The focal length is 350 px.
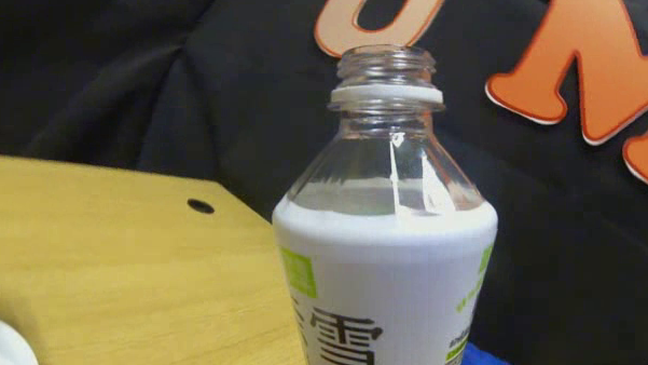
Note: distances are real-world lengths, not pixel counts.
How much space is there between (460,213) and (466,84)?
433mm

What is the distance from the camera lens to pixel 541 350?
0.334 m

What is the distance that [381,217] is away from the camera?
0.066 meters

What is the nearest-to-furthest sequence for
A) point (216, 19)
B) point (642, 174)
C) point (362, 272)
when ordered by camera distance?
point (362, 272)
point (642, 174)
point (216, 19)

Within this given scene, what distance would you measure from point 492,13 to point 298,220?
524 millimetres

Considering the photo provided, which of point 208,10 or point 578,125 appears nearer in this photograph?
point 578,125

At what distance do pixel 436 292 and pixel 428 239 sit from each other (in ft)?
0.046

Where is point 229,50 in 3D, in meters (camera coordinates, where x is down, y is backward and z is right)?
(-0.334, -0.699, -0.217)

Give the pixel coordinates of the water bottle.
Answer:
[386,319]

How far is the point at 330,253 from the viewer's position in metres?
0.067

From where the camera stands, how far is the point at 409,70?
3.18 inches

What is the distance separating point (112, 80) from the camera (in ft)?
2.387

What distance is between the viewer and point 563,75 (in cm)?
35.1

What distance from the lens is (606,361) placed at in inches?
10.90

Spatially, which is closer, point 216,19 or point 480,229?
point 480,229

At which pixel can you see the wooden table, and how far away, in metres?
[139,285], 0.291 metres

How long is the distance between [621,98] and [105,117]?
1039mm

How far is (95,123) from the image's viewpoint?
75.1 cm

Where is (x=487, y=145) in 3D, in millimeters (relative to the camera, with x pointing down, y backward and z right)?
(-60, -411, 209)
